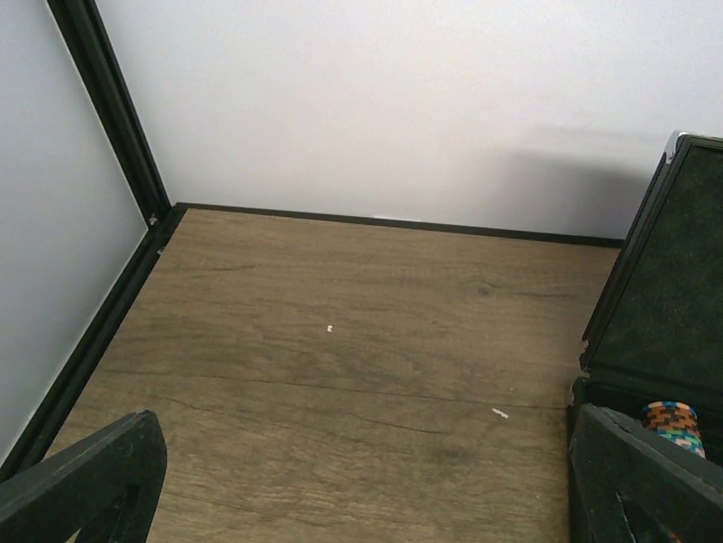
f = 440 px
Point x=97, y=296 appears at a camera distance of 0.520 m.
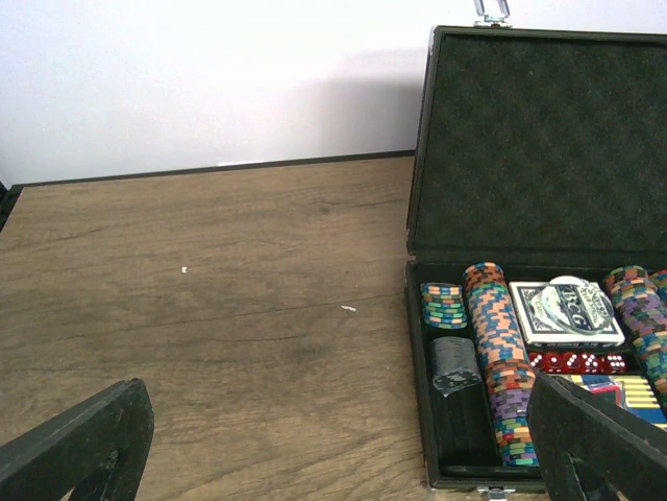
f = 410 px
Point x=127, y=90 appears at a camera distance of 0.482 m.
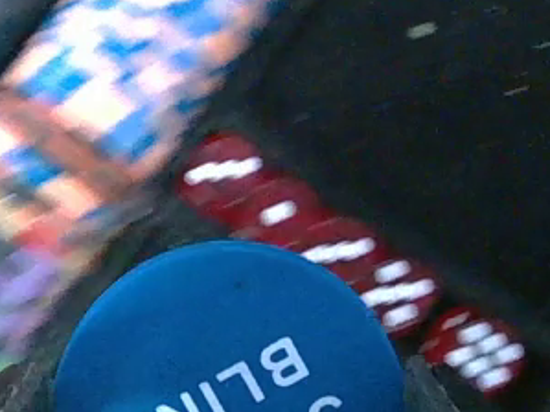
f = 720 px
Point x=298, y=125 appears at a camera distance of 0.186 m.
